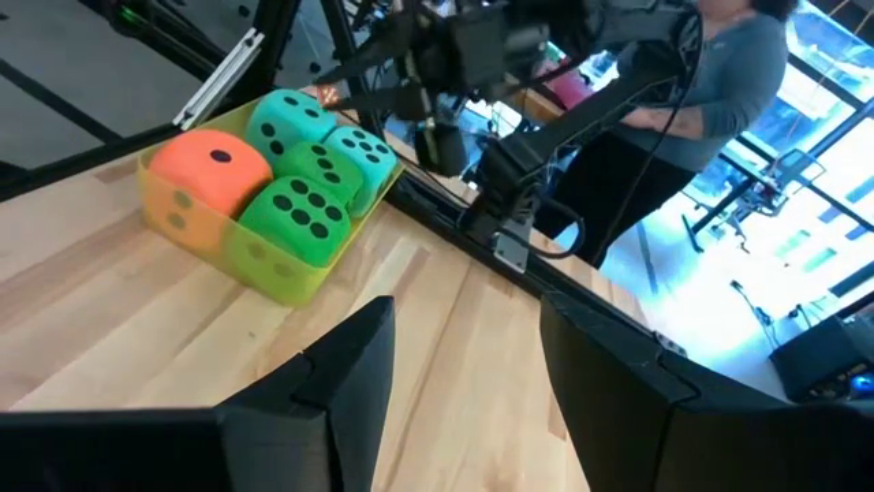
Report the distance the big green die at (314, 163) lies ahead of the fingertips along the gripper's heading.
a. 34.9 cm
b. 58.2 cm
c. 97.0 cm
a
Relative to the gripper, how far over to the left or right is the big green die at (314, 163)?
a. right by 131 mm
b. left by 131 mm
b
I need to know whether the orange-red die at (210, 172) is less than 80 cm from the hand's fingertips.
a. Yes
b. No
a
